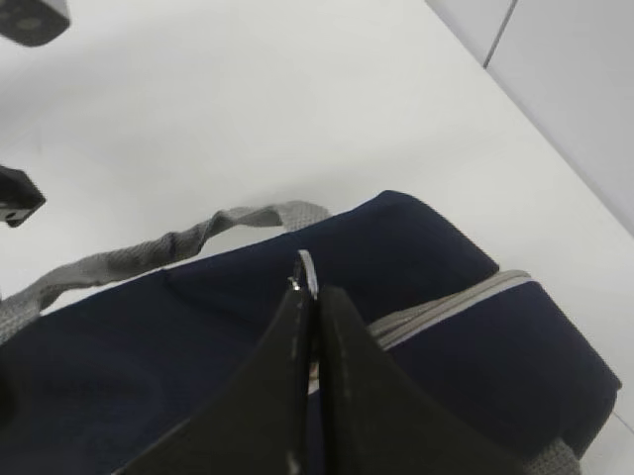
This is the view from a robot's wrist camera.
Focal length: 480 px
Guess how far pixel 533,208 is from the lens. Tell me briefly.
Maybe 42.6 cm.

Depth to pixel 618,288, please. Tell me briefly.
Estimated at 38.9 cm.

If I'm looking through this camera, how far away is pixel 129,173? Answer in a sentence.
It's about 43.5 cm away.

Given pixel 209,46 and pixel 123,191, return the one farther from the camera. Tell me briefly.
Probably pixel 209,46.

